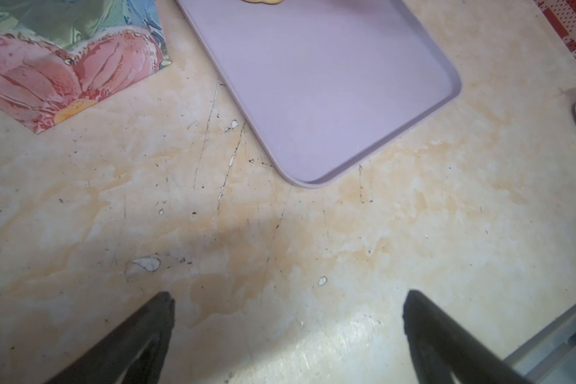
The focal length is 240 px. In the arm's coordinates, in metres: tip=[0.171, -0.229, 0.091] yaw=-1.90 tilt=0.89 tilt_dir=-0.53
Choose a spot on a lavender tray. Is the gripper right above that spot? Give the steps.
Lavender tray: at (335, 70)
Where the gripper would land: (257, 294)
Error right in the image ≈ 0.075 m
Error up in the image ≈ 0.203 m
Image right, in the arm's axes = (cos(yaw), sin(yaw)) = (cos(-1.90), sin(-1.90)) = (-0.323, -0.946)
Image up, in the arm's axes = (-sin(yaw), cos(yaw)) = (0.946, -0.323)
Move = error right × image right + error up × image up = 0.075 × (-0.323, -0.946) + 0.203 × (0.946, -0.323) = (0.168, -0.137) m
New position = tip + move = (0.171, -0.229) + (0.168, -0.137) = (0.339, -0.366) m
Length of the move = √(0.168² + (-0.137)²) = 0.217 m
Lined up (within 0.02 m)? 0.217 ≥ 0.02, so no
